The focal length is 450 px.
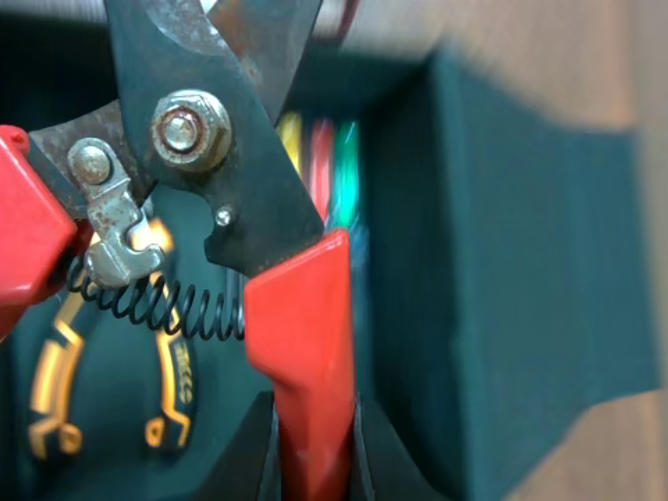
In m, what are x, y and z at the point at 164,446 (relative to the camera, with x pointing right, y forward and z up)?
(-0.077, 0.202, -0.089)

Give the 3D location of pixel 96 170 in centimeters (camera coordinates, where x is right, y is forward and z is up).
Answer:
(-3.8, 7.1, 1.3)

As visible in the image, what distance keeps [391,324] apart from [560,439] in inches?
5.12

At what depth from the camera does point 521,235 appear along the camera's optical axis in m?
0.248

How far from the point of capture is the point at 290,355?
0.074 meters

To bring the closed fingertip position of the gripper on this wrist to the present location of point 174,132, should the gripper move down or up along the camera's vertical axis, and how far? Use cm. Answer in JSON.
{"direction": "up", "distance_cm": 5.2}

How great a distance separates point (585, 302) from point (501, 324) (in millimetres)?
150

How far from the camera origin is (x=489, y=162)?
0.731ft

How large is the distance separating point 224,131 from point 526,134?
0.251 m

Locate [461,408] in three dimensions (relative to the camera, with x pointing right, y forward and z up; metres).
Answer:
(0.053, 0.189, -0.065)

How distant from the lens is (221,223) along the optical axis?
7.1 centimetres

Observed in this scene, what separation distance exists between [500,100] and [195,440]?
0.234 metres

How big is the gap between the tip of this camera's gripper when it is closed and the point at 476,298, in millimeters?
123

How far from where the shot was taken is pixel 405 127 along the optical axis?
21.2 centimetres

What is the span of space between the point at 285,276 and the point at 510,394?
0.180 metres

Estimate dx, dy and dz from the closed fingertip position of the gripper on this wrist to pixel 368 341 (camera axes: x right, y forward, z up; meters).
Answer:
(0.023, 0.158, -0.016)

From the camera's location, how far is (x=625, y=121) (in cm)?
36.2

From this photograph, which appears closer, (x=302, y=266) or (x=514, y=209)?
(x=302, y=266)

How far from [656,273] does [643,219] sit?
43mm

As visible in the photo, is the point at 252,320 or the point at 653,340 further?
the point at 653,340

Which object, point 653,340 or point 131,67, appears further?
point 653,340

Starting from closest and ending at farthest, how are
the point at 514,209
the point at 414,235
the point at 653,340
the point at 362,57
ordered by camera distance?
1. the point at 362,57
2. the point at 414,235
3. the point at 514,209
4. the point at 653,340

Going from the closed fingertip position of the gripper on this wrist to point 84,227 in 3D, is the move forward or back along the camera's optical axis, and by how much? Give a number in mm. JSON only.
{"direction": "back", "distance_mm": 20}

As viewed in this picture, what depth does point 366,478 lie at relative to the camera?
6.1 cm

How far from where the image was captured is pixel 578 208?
332 mm

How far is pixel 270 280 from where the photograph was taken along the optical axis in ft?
0.238

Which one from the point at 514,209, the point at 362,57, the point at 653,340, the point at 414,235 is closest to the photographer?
the point at 362,57
